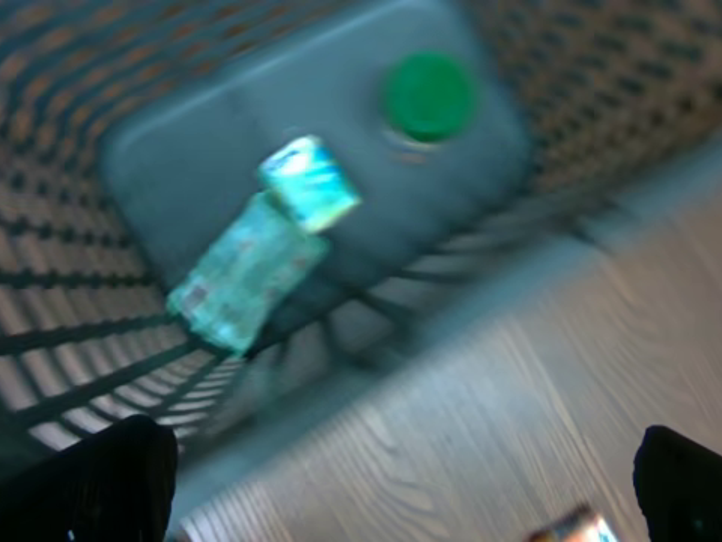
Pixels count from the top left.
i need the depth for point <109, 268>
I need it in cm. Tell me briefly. Measured from the camera, point <109, 268> is 36.1 cm away.
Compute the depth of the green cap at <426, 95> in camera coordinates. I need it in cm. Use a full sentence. The camera sees the green cap at <426, 95> at a depth of 36.7 cm.
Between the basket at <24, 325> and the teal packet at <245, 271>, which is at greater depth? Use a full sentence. Between the basket at <24, 325> and the teal packet at <245, 271>, the one lying at greater depth is the teal packet.
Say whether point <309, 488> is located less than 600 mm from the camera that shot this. yep
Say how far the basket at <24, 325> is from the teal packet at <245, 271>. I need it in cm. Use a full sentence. The real-world distance between the basket at <24, 325> and the teal packet at <245, 271> is approximately 17.9 cm.
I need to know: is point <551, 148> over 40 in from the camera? nope
